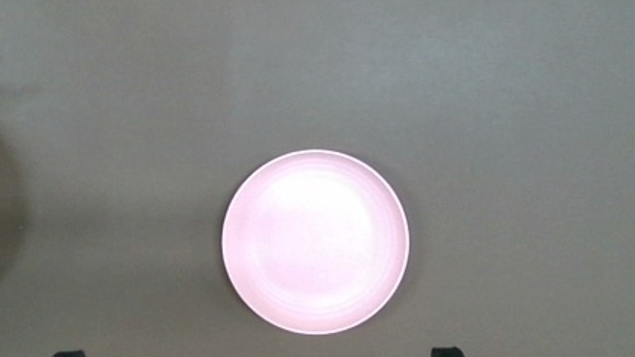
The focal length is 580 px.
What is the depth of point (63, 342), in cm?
65.2
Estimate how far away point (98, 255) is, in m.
0.65
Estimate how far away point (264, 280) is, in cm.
63.3
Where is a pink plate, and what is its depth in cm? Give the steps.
Position in the image: (316, 229)
Opposite edges: (223, 242), (408, 242)
Size in pixels = 408 - 223 = 185 px
Physical size ≈ 19.7 cm
Distance from the camera = focal length · physical size / size in pixels = 580 · 19.7 / 185 = 61.8 cm
